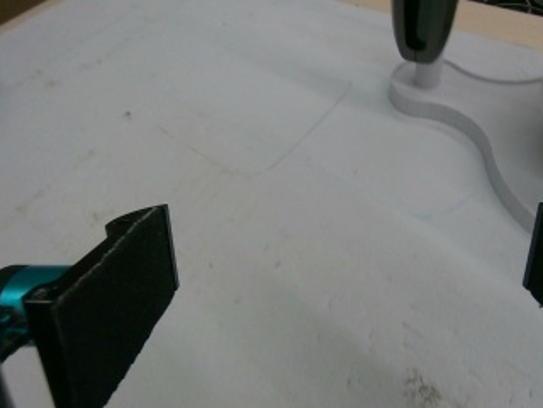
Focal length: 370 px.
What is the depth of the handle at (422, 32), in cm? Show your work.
Real size ≈ 3.5 cm
Opposite edges: (394, 32), (450, 32)
Apparent size = 450 - 394 = 56 px
Distance = focal length * real size / apparent size = 370 * 3.5 / 56 = 23.1 cm
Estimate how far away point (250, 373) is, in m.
0.199
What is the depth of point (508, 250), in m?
0.220
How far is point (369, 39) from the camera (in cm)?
36.1
